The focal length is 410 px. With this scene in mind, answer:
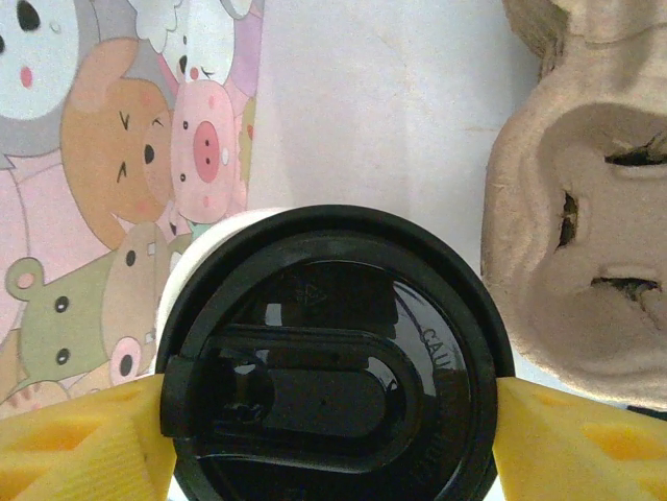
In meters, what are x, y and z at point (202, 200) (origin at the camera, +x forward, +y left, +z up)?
(0.200, 0.063, 0.024)

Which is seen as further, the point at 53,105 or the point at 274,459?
the point at 53,105

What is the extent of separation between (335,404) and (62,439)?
50mm

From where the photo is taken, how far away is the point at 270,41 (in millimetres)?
225

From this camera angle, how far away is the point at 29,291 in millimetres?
116

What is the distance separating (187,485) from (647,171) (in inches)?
6.84

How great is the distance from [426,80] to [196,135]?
11.6cm

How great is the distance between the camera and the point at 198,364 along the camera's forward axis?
0.277ft

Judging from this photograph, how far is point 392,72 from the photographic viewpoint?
0.686 ft

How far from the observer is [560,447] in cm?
6.5

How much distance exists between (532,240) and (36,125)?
0.481 ft

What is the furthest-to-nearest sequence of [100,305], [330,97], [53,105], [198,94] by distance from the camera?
[330,97] > [198,94] > [100,305] > [53,105]

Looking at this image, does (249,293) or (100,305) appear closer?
(249,293)

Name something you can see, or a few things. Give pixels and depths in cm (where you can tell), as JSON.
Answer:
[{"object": "lid", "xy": [328, 346], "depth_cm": 8.5}, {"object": "cup", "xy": [193, 266]}]

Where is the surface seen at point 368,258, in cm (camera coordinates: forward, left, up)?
(8.8, -0.8, -0.2)

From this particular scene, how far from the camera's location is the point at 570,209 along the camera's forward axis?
15.7cm

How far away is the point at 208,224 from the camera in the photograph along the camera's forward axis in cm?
20.7

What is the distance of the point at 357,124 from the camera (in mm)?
217
